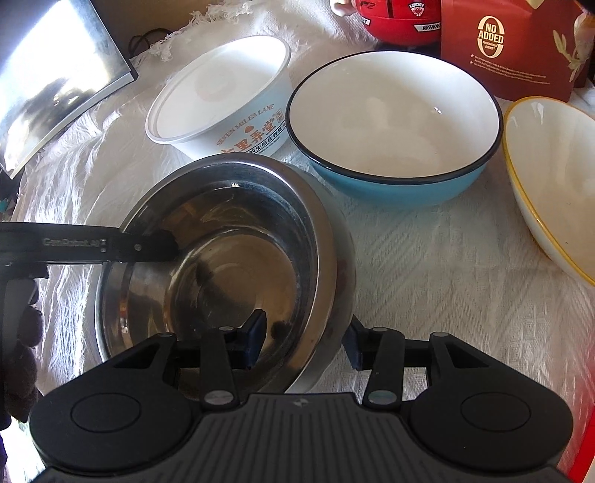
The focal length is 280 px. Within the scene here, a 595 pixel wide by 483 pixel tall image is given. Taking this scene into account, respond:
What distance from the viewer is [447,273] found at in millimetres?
163

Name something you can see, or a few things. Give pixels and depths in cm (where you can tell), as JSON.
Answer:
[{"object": "red carton", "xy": [502, 45]}, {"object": "blue bowl", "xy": [391, 123], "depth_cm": 19.9}, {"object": "cream yellow-rimmed bowl", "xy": [558, 178]}, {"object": "dark screen", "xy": [56, 74]}, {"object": "steel bowl", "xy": [223, 260], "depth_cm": 17.1}, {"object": "white plastic tub", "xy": [223, 93], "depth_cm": 27.0}]

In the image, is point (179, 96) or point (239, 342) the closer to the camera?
point (239, 342)

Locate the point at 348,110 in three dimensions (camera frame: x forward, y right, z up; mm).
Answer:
(189, 36, 106)

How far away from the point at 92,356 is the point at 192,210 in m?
0.205

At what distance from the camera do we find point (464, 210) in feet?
0.579

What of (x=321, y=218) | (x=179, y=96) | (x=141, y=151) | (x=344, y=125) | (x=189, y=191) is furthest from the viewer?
(x=141, y=151)

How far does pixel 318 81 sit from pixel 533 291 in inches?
8.47

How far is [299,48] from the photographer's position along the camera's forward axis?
267 mm

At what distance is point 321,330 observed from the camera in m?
0.097

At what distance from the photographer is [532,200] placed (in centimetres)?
10.7

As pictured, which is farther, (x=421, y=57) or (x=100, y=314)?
(x=421, y=57)

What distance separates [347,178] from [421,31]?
21.0cm

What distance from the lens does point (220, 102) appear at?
0.911 ft

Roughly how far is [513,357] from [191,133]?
0.266 m

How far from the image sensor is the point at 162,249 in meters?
0.160

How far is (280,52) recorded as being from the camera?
189 millimetres

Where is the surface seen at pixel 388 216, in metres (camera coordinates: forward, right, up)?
(0.191, 0.063, 0.024)
